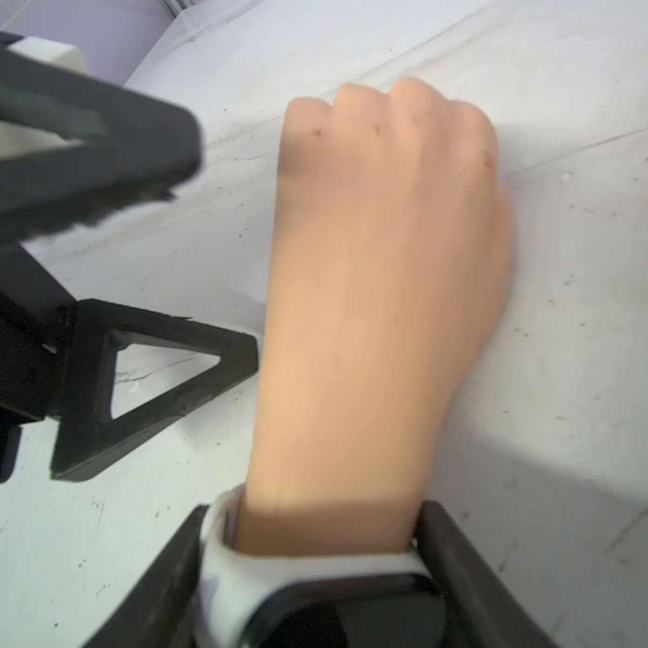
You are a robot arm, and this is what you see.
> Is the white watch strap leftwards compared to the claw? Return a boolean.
true
